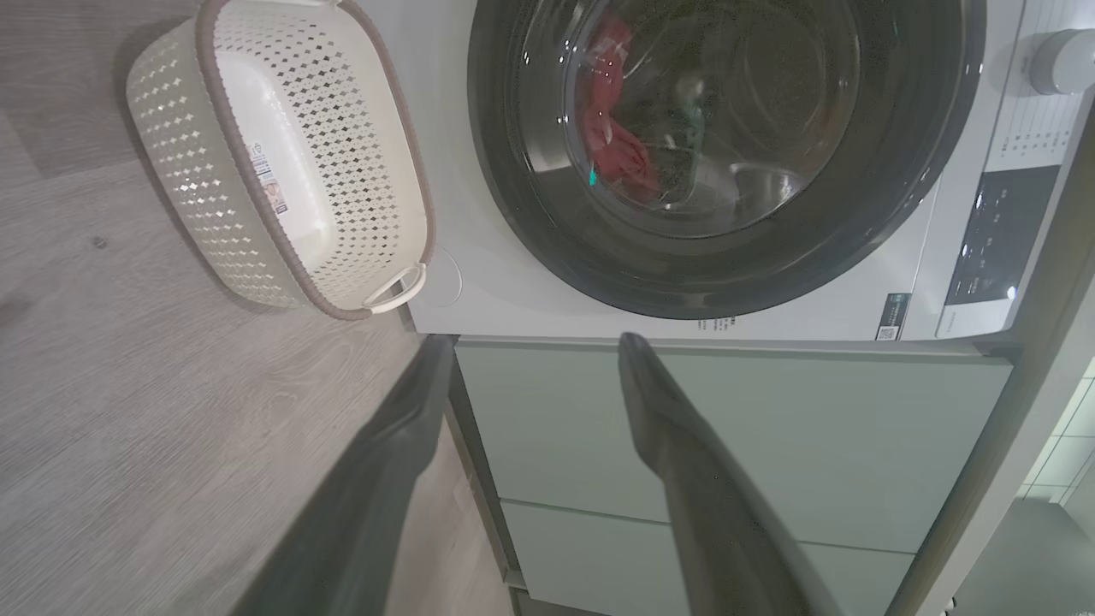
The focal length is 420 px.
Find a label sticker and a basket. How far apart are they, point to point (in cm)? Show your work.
Label sticker: pixel (891, 322), depth: about 52.2 cm
Basket: pixel (268, 108), depth: about 50.1 cm
Difference across the image: about 82.4 cm
Depth difference = 52.2 - 50.1 = 2.1 cm
Distance = sqrt(difference across the image^2 + depth difference^2) = sqrt(82.4^2 + 2.1^2) = 82.4 cm
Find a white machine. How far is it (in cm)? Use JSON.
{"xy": [926, 285], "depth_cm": 49.2}
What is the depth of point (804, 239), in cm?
47.5
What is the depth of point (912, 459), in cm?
62.3
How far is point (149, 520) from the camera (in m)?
0.381
